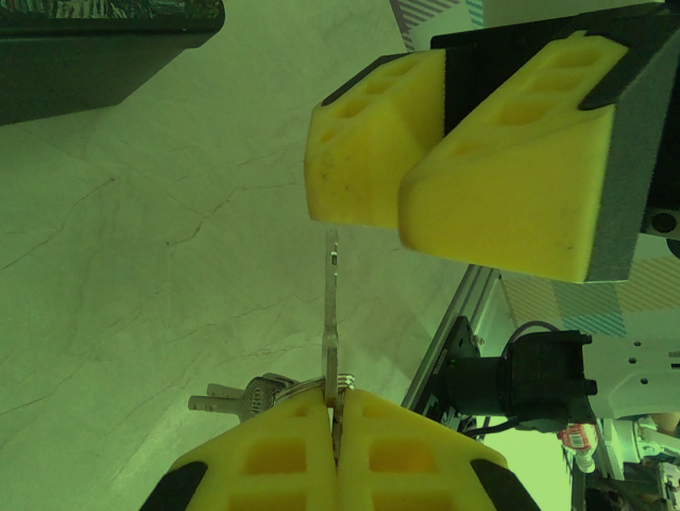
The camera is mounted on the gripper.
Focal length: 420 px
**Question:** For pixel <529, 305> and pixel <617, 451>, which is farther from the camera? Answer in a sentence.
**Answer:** Pixel <617, 451> is farther.

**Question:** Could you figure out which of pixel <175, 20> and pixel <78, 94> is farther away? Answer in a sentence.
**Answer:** I'd go with pixel <78, 94>.

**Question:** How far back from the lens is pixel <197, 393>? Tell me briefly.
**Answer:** 9.1 inches from the camera.

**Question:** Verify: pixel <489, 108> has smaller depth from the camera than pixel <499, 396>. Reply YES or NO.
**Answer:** YES.

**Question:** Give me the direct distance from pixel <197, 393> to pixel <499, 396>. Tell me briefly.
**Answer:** 12.3 inches or so.

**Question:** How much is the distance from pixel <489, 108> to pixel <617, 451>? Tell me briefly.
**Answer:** 55.6 inches

